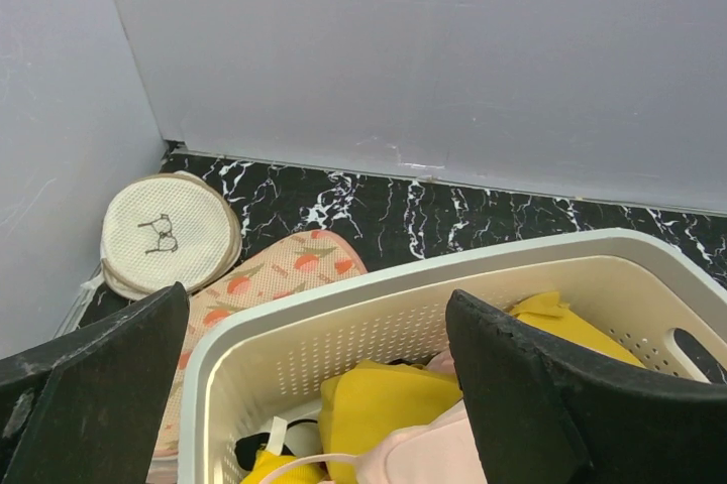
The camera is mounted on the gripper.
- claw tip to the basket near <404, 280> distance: 0.172 m.
